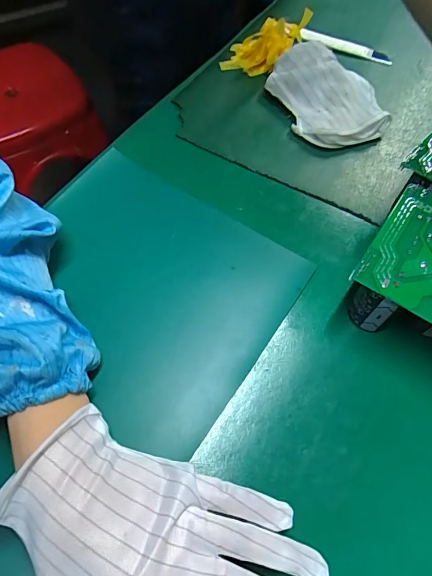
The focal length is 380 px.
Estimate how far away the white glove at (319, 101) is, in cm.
40.9
